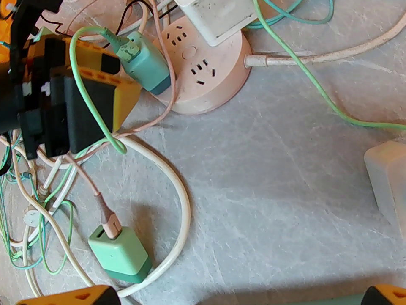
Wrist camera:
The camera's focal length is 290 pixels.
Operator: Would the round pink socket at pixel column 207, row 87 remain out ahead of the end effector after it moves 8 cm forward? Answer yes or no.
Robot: Yes
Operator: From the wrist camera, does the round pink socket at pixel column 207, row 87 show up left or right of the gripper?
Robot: Left
